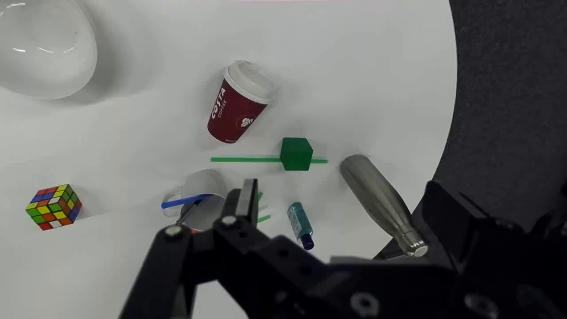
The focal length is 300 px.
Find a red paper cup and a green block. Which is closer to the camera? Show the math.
Red paper cup: pixel (246, 92), depth ≈ 44.9 cm
Green block: pixel (296, 154), depth ≈ 57.7 cm
Comparison: 44.9 < 57.7
Closer to the camera: red paper cup
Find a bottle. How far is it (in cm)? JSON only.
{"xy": [296, 213], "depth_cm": 68.8}
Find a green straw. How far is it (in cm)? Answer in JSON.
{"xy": [227, 160], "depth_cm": 60.8}
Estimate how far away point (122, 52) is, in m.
0.463
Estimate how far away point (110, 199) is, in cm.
59.6
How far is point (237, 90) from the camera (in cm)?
44.7
